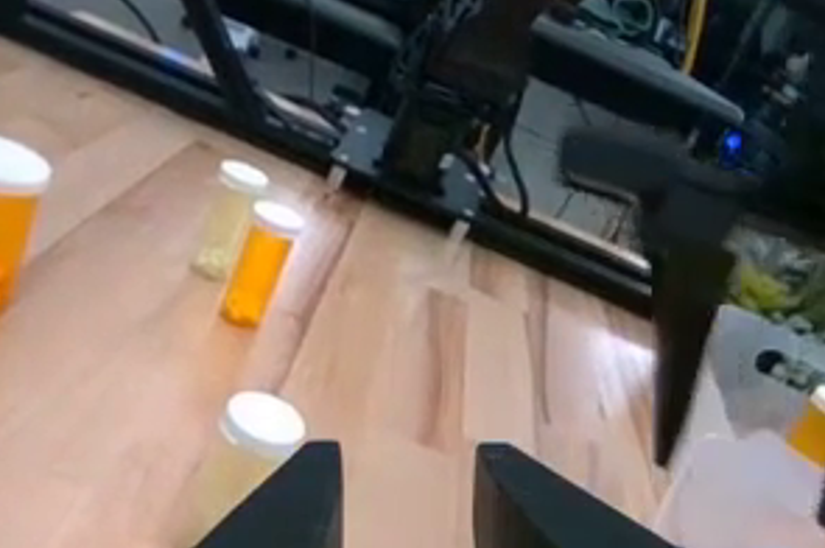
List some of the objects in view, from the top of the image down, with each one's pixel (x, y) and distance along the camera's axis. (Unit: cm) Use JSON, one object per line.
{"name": "clear pill bottle", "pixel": [241, 185], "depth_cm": 48.8}
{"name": "orange pill bottle", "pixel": [272, 230], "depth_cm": 45.4}

